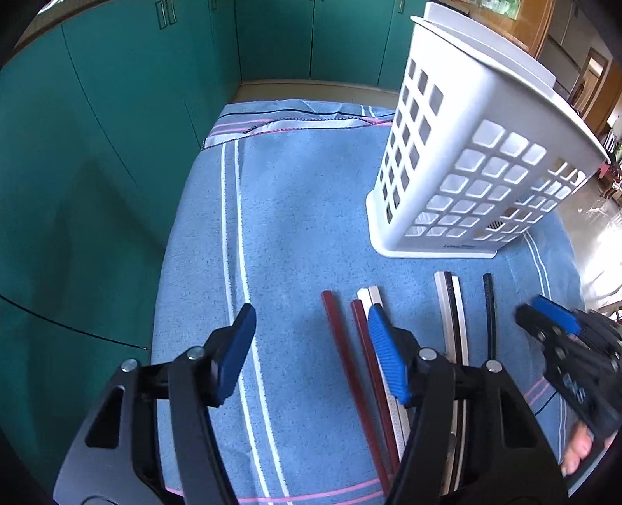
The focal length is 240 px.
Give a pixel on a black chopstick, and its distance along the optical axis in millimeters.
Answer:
(489, 310), 163 millimeters

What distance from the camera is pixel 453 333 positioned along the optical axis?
0.154 m

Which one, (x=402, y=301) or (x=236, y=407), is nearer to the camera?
(x=236, y=407)

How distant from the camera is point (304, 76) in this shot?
47.21 inches

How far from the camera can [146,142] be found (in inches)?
18.61

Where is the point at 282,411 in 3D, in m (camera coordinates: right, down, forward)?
(-0.019, 0.106, 0.128)

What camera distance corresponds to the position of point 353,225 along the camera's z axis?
0.637 feet

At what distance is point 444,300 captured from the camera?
16.6 centimetres

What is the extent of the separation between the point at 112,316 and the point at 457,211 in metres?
0.615

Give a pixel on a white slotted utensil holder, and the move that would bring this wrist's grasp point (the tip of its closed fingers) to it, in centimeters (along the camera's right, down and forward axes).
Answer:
(474, 167), offset (7.8, -7.3, -4.0)

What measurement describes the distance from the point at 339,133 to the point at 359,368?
0.226m

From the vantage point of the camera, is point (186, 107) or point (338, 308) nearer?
point (338, 308)

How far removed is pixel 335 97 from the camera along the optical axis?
3.864 ft

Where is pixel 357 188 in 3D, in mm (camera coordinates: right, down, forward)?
(42, -53, 210)

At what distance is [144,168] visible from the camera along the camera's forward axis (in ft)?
1.597

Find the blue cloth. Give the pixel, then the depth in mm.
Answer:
(303, 217), 194 mm

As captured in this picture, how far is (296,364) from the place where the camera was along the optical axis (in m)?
0.143

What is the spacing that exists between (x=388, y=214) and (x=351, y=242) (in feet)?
0.133

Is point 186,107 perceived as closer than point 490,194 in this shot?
No

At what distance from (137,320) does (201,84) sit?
85.8 cm
